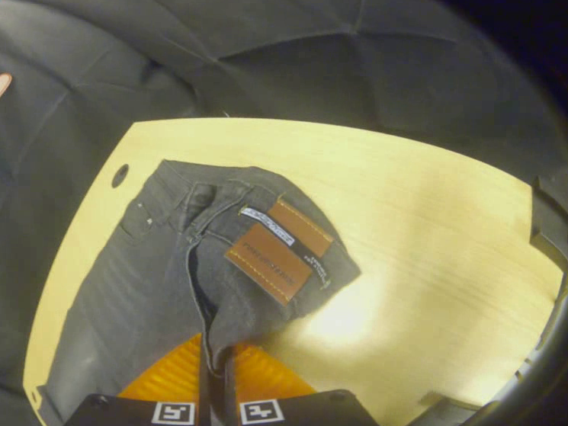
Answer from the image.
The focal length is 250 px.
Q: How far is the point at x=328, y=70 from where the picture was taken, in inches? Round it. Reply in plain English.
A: The distance between the lens and the point at x=328, y=70 is 18 in.
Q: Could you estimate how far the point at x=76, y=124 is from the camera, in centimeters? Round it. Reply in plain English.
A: From the lens, the point at x=76, y=124 is about 36 cm away.
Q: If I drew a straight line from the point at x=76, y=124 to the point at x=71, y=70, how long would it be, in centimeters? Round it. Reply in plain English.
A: The real-world distance between the point at x=76, y=124 and the point at x=71, y=70 is approximately 16 cm.
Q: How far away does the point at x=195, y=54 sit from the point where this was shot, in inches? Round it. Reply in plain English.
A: The depth of the point at x=195, y=54 is 19 in.
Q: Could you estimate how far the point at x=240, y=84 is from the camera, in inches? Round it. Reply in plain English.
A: The depth of the point at x=240, y=84 is 23 in.
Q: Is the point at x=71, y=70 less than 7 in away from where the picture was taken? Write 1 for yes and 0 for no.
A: 0
